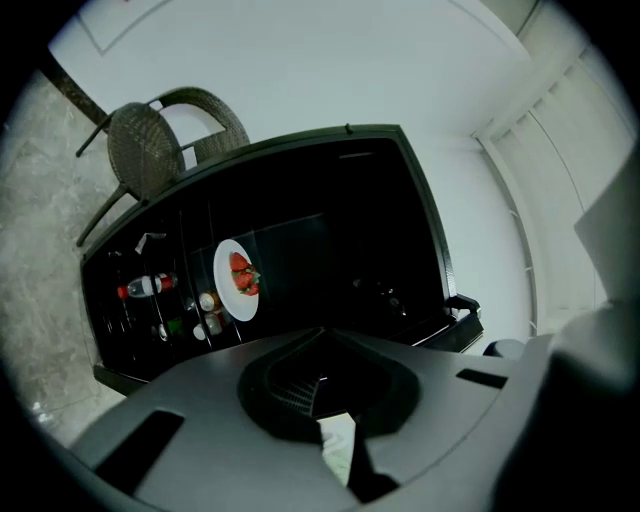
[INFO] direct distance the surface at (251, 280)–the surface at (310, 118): 86.7 cm
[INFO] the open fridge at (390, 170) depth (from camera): 24.7 cm
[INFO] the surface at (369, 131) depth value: 21.0 cm
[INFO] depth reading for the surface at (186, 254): 22.5 cm
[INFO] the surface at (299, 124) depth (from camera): 63.0 cm
